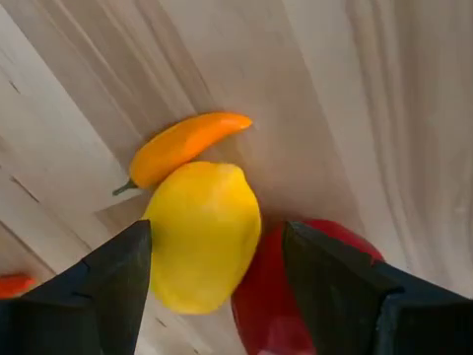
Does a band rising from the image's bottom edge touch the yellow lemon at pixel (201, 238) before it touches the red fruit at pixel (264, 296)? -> no
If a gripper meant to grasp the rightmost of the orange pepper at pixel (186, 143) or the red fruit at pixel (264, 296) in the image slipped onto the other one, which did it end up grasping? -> the orange pepper
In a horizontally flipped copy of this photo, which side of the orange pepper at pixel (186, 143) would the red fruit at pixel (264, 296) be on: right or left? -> left
